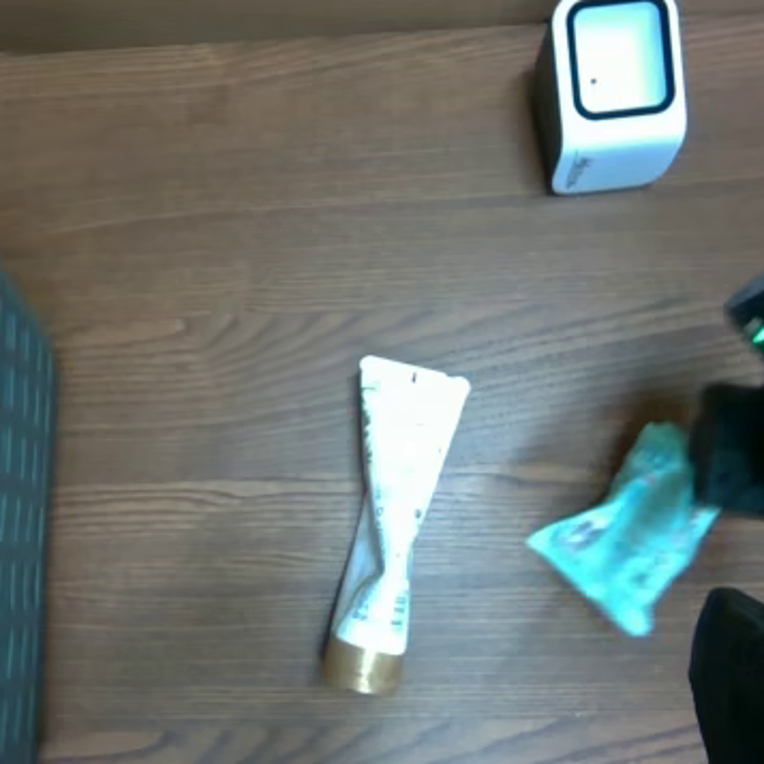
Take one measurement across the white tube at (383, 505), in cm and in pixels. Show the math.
Actual size ≈ 21.0 cm
Edge pixels: (339, 686), (417, 368)
Apparent size = √((417 − 339)² + (686 − 368)²) = 327 px
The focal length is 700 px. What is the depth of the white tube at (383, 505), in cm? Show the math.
Depth = focal length × actual size / apparent size = 700 × 21.0 / 327 = 45.0 cm
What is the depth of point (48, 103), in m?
0.584
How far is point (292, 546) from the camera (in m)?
0.480
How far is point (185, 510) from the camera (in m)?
0.490
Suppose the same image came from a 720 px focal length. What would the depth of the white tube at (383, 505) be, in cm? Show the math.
Depth = focal length × actual size / apparent size = 720 × 21.0 / 327 = 46.2 cm
